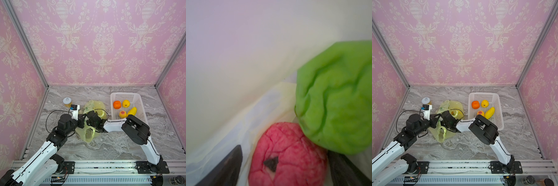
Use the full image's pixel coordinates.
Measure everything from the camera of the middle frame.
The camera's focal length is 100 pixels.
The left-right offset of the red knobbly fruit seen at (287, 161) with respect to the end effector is 0.003 m to the right.
